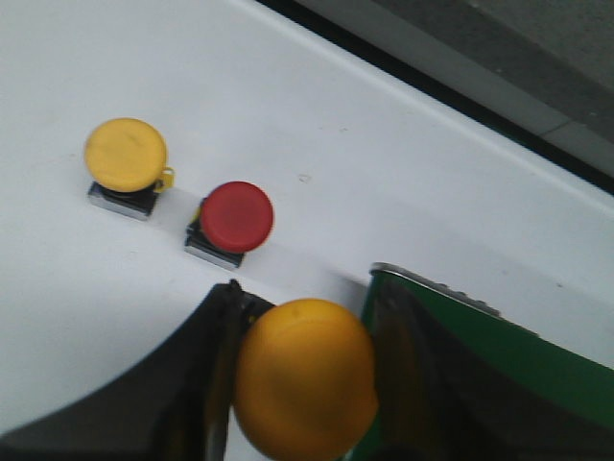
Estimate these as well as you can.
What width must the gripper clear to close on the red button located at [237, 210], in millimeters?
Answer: It measures about 38 mm.
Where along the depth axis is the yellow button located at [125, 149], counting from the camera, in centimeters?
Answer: Estimated at 23.2 cm.
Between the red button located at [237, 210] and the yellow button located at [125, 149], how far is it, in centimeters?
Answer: About 6.2 cm.
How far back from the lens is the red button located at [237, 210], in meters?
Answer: Approximately 0.243 m.
